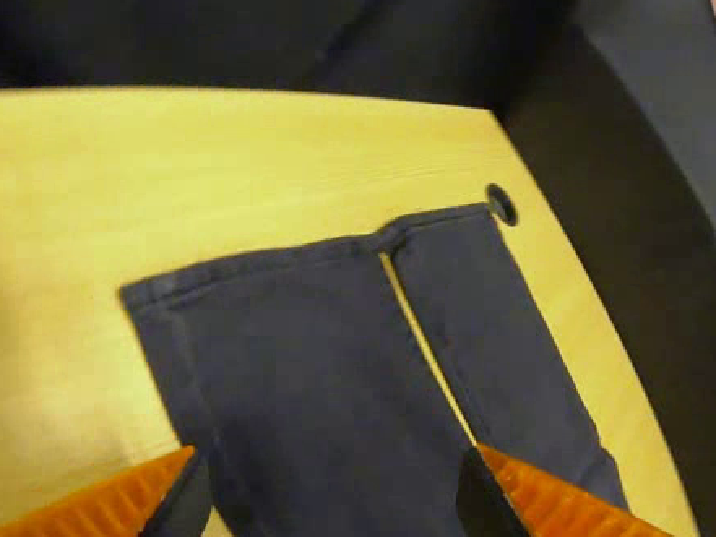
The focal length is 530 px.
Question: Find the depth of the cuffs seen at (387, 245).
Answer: approximately 34.9 cm

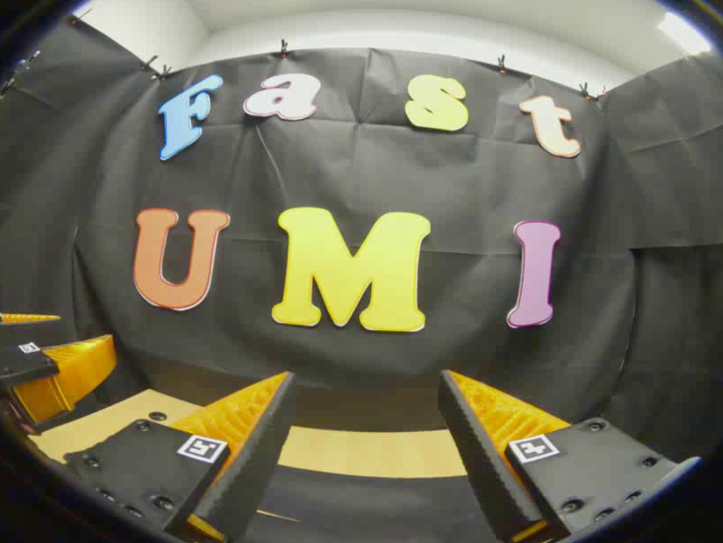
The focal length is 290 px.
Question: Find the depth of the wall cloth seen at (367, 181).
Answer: approximately 66.5 cm

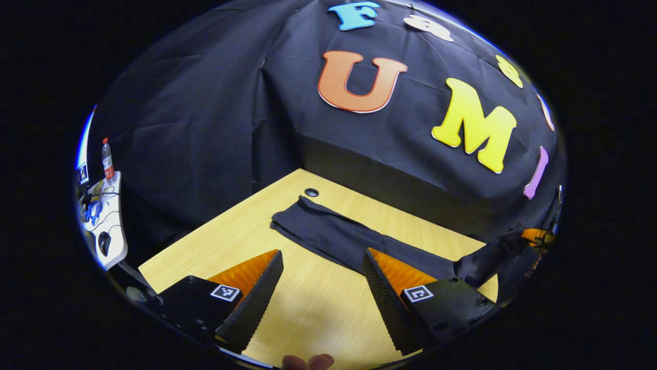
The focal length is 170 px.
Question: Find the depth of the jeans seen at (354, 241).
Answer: approximately 40.1 cm

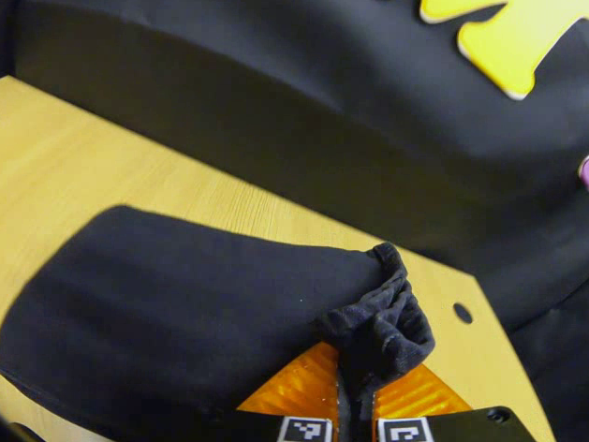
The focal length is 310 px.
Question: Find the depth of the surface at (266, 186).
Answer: approximately 41.1 cm

